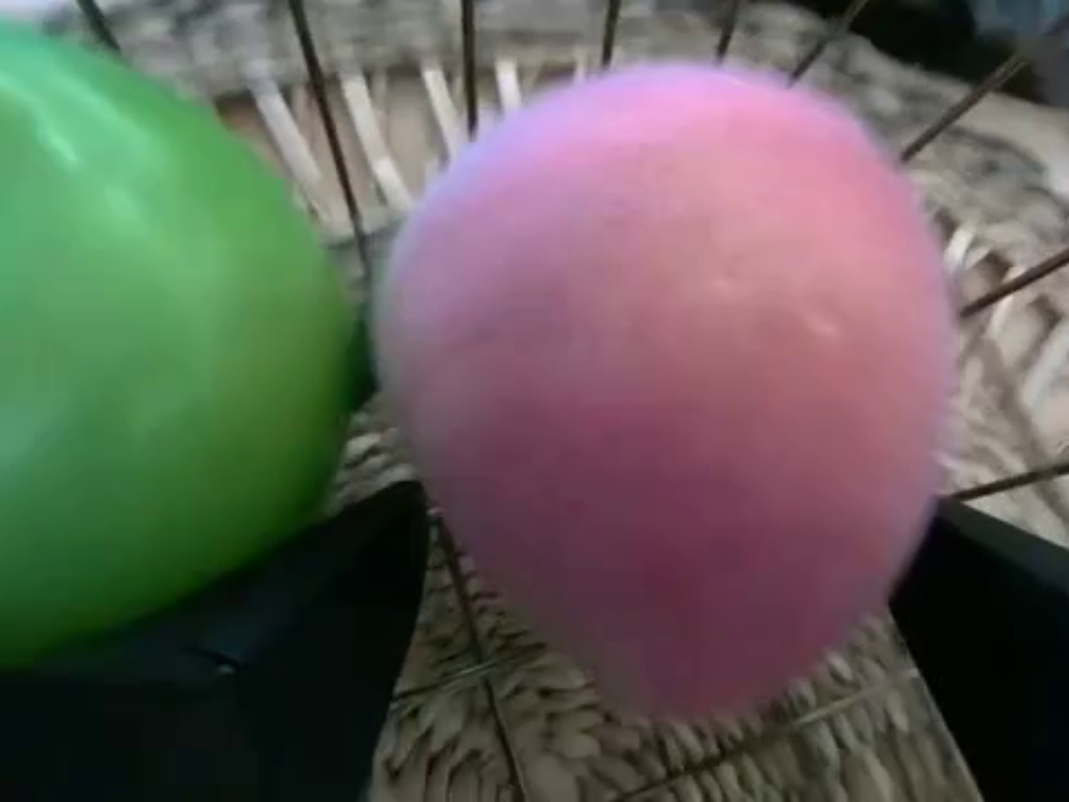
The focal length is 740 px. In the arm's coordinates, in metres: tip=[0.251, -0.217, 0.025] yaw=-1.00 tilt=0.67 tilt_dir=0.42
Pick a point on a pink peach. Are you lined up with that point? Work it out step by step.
Pink peach: pixel (671, 366)
Going straight down, the gripper lands at: (674, 526)
Offset right in the image ≈ -0.011 m
Offset up in the image ≈ 0.007 m
Image right, in the arm's axes = (cos(yaw), sin(yaw)) = (cos(-1.00), sin(-1.00)) = (0.540, -0.841)
Image up, in the arm's axes = (-sin(yaw), cos(yaw)) = (0.841, 0.540)
Move = offset right × image right + offset up × image up = -0.011 × (0.540, -0.841) + 0.007 × (0.841, 0.540) = (0.000, 0.013) m
New position = tip + move = (0.251, -0.217) + (0.000, 0.013) = (0.251, -0.204) m
Distance to move = √(0.000² + 0.013²) = 0.013 m
Lined up (within 0.02 m)? 0.013 < 0.02, so yes
